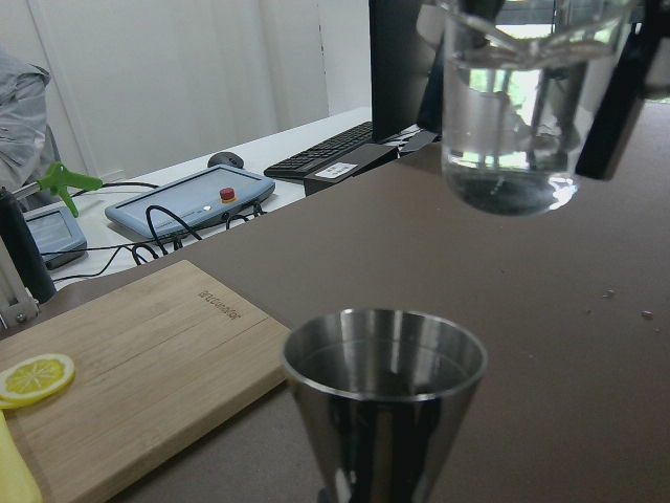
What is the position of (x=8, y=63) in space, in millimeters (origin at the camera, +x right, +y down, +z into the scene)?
(-769, -449, 1138)

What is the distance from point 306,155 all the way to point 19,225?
0.677 m

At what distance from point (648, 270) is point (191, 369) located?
1.485 feet

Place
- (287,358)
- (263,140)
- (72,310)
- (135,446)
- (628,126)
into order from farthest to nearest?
(263,140), (72,310), (135,446), (628,126), (287,358)

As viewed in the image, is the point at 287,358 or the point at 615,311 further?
the point at 615,311

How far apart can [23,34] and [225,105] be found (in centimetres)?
98.4

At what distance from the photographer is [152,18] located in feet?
7.621

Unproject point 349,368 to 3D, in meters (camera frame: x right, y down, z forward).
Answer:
(0.004, 0.031, 0.132)

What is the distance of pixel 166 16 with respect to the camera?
2363 millimetres

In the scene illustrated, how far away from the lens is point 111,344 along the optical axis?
445 mm

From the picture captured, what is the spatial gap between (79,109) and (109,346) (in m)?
2.174

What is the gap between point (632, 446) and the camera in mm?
318

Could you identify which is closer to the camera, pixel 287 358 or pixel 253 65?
pixel 287 358

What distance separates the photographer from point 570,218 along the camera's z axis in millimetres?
606

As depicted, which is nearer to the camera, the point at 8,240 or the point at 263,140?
the point at 8,240

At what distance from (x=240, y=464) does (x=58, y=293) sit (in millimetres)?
343

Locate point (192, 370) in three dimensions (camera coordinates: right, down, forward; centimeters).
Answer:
(-11.9, 9.6, 40.3)

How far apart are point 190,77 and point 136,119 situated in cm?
36.1

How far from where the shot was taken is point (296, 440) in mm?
350

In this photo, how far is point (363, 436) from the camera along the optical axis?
0.312 ft

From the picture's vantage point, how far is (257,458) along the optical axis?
1.117 feet

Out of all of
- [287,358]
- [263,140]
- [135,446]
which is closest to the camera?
[287,358]

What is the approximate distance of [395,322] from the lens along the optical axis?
133mm
